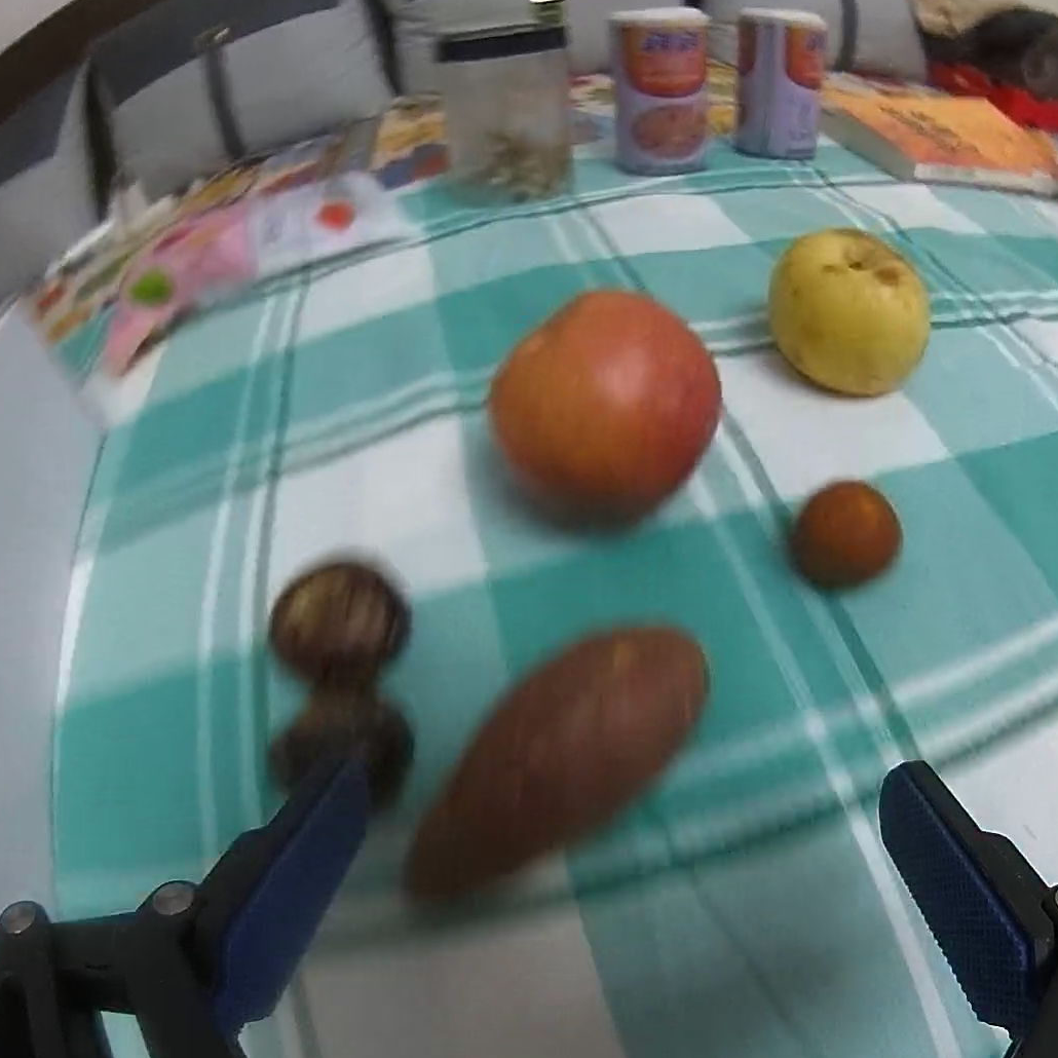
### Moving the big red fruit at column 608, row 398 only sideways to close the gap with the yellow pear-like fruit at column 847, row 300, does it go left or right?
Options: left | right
right

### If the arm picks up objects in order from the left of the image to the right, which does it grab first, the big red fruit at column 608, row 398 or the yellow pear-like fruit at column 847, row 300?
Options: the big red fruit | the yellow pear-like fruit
the big red fruit

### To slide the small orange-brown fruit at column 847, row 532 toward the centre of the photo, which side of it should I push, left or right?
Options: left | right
right

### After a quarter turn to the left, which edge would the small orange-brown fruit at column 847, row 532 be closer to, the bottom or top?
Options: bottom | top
top

